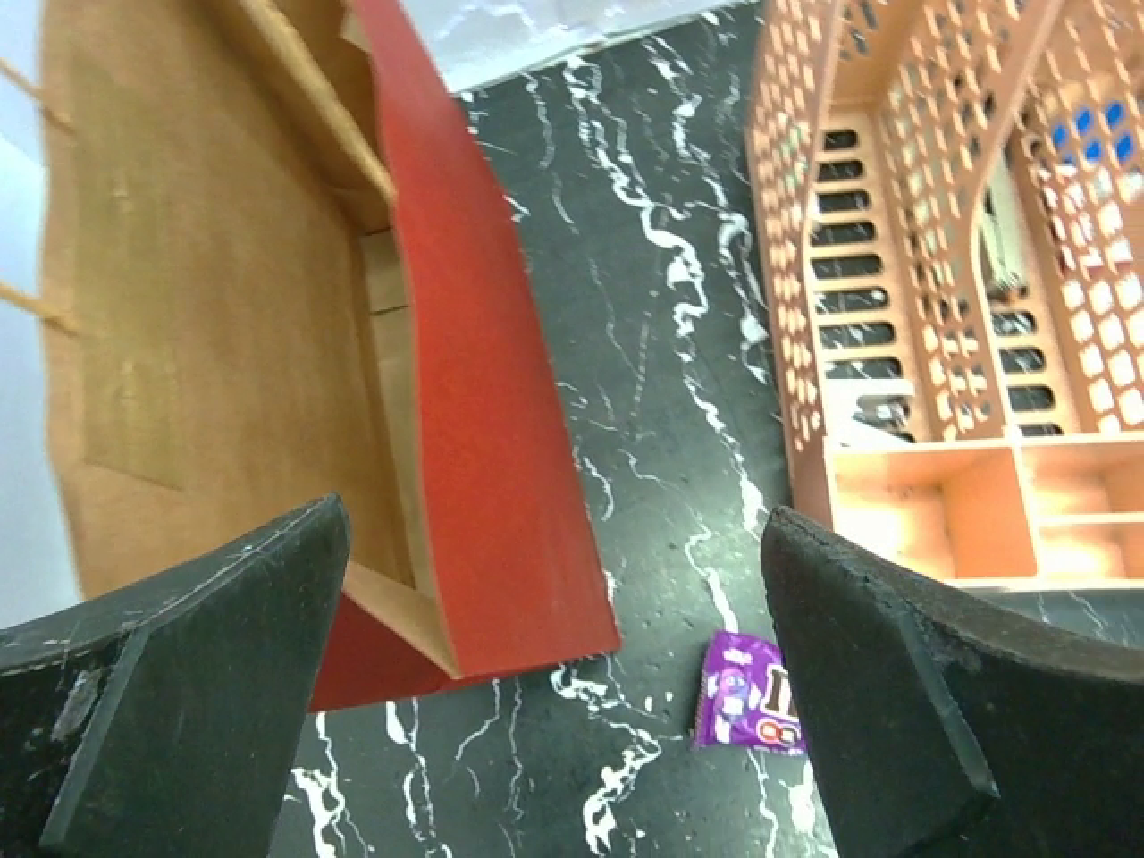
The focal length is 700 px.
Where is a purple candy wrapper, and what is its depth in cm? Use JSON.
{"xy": [744, 696], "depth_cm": 35.5}
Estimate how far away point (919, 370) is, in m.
0.410
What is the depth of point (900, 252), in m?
0.428
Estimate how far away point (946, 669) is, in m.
0.078
